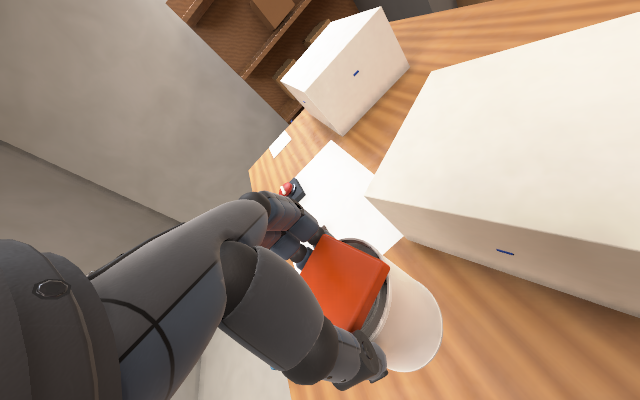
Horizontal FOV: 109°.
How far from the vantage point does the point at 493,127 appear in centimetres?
28.9

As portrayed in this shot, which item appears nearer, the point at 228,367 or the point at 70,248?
the point at 228,367

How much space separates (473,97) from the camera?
334 mm

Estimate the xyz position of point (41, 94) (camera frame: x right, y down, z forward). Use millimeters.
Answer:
(-2362, -895, 1938)

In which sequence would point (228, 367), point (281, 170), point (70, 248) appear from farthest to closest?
point (70, 248)
point (228, 367)
point (281, 170)

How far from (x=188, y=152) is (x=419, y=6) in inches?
97.13

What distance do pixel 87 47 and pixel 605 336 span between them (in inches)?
122.63

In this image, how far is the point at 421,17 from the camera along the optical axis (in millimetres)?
965

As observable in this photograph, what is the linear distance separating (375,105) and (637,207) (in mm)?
753

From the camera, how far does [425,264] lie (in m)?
0.433

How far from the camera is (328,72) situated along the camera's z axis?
29.10 inches

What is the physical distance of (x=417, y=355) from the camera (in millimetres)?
145

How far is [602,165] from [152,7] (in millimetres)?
2826

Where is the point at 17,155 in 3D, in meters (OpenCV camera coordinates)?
(-2.737, -0.403, 2.068)

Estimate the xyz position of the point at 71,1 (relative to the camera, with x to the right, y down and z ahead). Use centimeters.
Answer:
(-189.2, -151.1, 174.0)

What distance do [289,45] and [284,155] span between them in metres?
1.417

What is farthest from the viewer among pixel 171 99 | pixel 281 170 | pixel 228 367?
pixel 171 99

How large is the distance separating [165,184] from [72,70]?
1193mm

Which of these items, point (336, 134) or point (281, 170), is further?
point (281, 170)

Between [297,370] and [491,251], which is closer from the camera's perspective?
[297,370]

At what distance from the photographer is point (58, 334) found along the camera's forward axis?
0.032 m

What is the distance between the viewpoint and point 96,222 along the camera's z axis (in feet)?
7.066

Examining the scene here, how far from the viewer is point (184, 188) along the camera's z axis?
2.722 meters
